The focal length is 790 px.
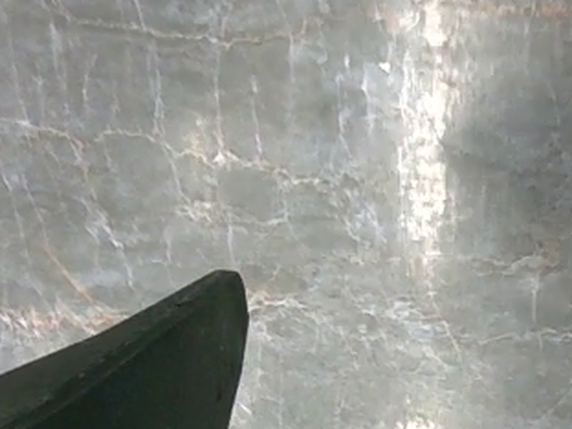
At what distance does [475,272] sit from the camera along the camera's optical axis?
0.620ft

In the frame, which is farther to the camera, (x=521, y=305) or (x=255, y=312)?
(x=255, y=312)

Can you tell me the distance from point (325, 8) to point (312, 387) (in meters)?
0.106

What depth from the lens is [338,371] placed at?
222 millimetres

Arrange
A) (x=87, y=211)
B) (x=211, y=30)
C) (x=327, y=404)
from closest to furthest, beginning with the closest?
(x=211, y=30)
(x=327, y=404)
(x=87, y=211)

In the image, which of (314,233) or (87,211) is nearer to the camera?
(314,233)

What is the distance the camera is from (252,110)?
0.209 meters

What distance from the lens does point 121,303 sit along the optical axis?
0.259m

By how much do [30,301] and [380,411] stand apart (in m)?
0.125

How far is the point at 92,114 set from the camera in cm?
23.8

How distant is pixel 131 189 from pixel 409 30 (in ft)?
0.329

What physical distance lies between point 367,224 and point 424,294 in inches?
0.90

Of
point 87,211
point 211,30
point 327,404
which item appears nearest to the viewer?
point 211,30

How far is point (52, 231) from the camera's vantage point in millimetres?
264

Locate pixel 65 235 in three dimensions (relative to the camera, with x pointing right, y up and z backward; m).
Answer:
(-0.064, -0.006, -0.261)

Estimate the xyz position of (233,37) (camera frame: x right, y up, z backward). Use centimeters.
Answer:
(-1.2, 4.4, -20.4)

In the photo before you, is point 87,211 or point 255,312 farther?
point 87,211

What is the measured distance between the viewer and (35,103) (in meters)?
0.249

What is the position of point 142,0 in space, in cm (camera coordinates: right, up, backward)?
(-3.5, 5.5, -21.6)

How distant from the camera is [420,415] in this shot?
0.213m

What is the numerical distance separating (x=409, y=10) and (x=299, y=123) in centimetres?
4.2

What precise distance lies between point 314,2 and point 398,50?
0.93 inches

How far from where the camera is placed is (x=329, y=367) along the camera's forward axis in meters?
0.224
